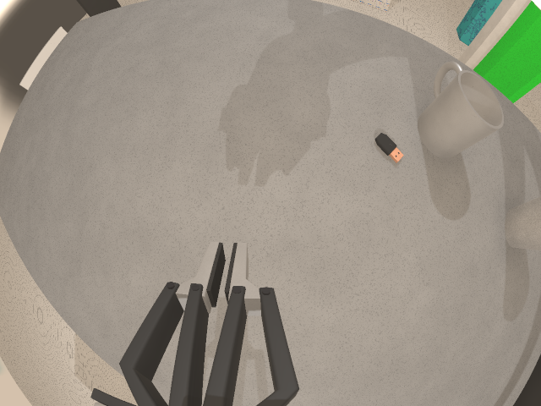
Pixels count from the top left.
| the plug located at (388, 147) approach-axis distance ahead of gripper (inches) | 4 |
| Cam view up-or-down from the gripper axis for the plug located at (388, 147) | up |
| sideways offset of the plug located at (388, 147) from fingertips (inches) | 6 to the right |
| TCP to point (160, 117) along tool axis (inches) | 6 |
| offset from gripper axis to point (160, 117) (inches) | 4 to the left / 3 up |
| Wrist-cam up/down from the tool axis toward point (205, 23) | up |
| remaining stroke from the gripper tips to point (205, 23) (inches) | 10 |
